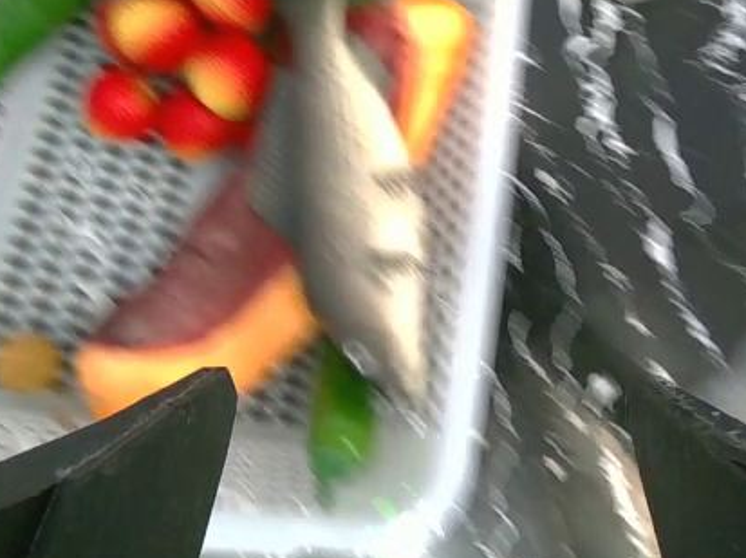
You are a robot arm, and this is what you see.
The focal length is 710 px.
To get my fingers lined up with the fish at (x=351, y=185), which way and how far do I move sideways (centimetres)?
Probably 3.6 centimetres to the left.

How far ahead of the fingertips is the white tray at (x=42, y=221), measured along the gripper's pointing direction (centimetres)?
Estimated 17.4 centimetres.

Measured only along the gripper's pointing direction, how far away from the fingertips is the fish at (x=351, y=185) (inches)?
5.8 inches from the fingertips.

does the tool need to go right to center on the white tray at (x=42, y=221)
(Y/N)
N

